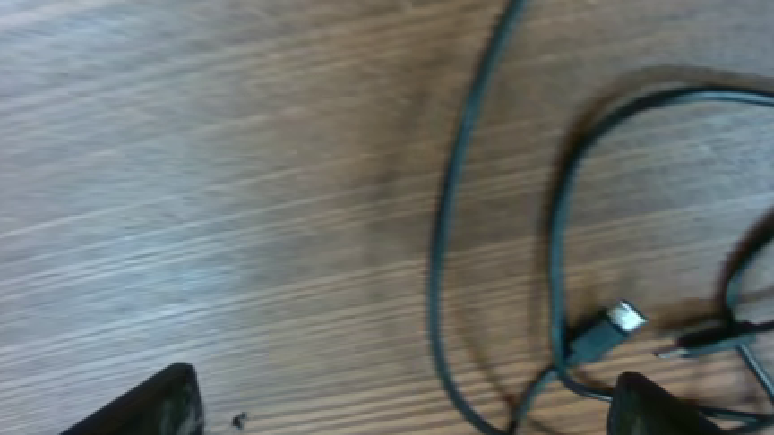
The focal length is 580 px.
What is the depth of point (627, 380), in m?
0.092
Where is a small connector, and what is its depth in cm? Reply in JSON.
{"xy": [604, 333], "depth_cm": 16.2}
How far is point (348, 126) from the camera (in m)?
0.136
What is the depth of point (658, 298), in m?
0.168
